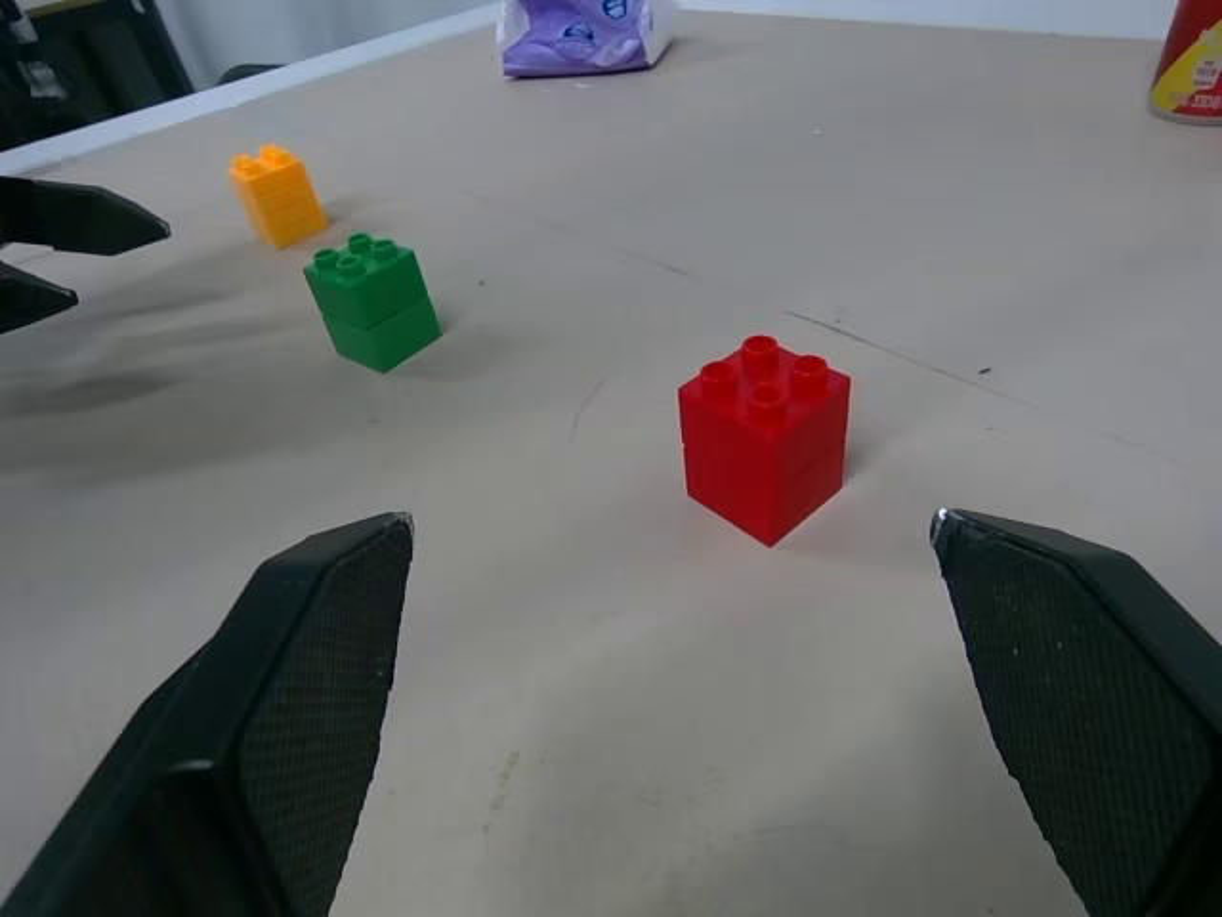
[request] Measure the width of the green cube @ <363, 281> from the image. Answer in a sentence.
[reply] The green cube @ <363, 281> is approximately 4.0 centimeters in width.
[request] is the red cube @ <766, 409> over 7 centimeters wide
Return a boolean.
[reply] False
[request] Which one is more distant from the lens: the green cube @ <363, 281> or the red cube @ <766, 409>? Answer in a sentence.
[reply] Ranking the green cube @ <363, 281> and the red cube @ <766, 409> by depth, the farther comes out as the green cube.
